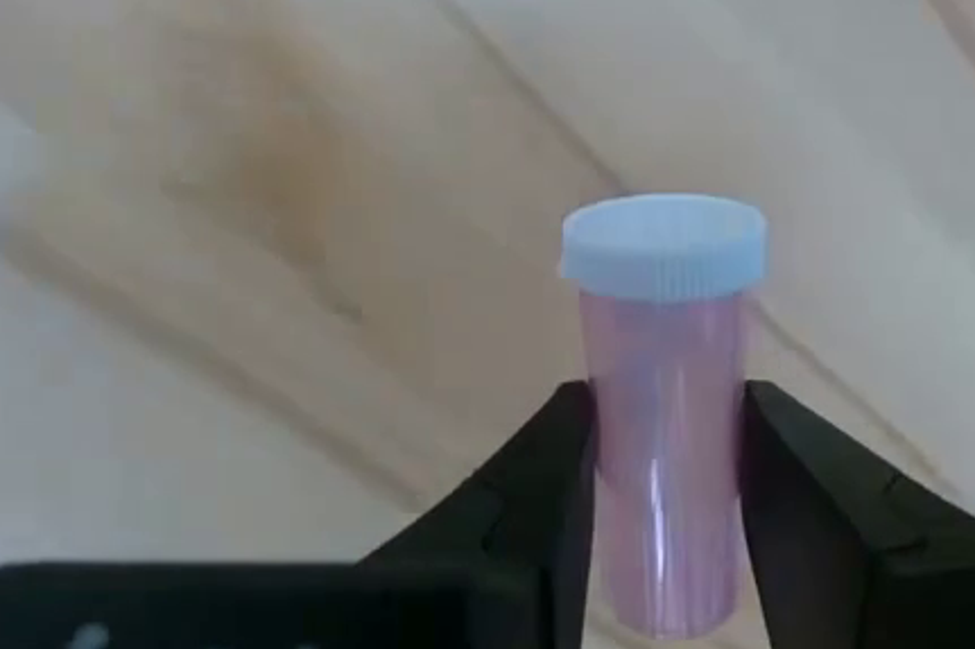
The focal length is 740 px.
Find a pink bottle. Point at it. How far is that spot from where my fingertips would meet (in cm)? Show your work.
Where the fingertips would meet: at (659, 418), depth ≈ 10.9 cm
Pink bottle: at (661, 263), depth ≈ 9.5 cm
Forward = object depth − fingertip depth = 9.5 − 10.9 = -1.4 cm
Right of the fingertips ≈ -0.1 cm
Down from the fingertips ≈ -2.2 cm
Total distance = √(forward² + right² + down²) = √((-1.4)² + (-0.1)² + (-2.2)²) = 2.6 cm
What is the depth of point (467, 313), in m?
0.131
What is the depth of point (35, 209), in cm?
11.5
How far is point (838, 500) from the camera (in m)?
0.070
